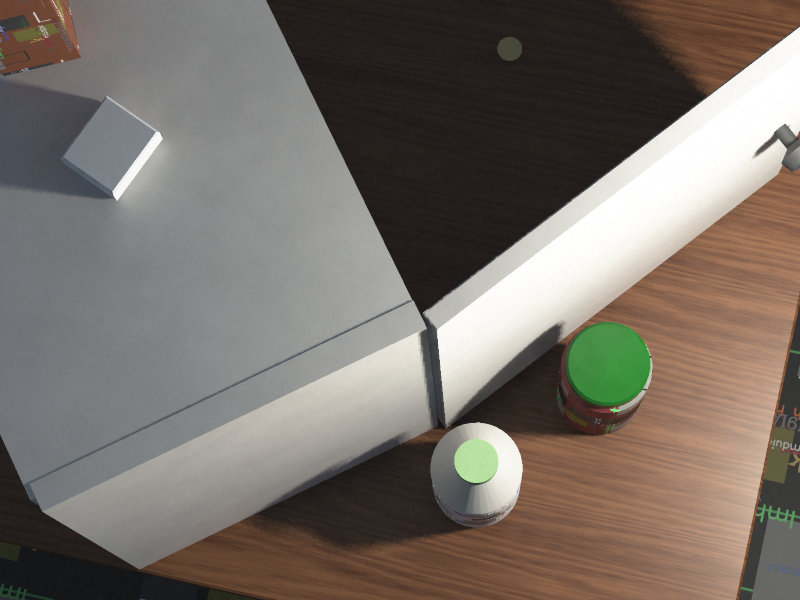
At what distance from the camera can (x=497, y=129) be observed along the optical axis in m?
2.11

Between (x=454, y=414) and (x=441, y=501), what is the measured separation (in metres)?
0.07

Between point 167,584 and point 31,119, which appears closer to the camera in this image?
point 31,119

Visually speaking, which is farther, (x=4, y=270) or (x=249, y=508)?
(x=249, y=508)

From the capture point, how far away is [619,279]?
6.554 ft

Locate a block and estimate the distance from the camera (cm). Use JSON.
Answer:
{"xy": [111, 148], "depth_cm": 162.0}

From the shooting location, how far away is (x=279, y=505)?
207.1 centimetres

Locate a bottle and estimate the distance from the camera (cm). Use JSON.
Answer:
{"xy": [476, 474], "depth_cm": 191.5}

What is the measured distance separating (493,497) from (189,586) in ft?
2.67

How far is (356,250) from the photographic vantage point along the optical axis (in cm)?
162.6

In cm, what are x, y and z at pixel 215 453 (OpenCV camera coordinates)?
(-11.1, 9.2, 170.0)

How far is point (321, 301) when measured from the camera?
1.62 metres

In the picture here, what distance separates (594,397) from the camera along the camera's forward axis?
6.309ft

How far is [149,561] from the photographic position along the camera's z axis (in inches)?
80.67

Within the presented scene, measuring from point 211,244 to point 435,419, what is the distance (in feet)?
1.45

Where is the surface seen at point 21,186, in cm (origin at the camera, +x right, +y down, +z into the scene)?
(-22.0, -6.6, 163.8)

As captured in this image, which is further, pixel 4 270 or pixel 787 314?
pixel 787 314

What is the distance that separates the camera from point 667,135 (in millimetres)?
1633

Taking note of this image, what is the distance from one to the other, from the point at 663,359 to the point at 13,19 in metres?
0.70
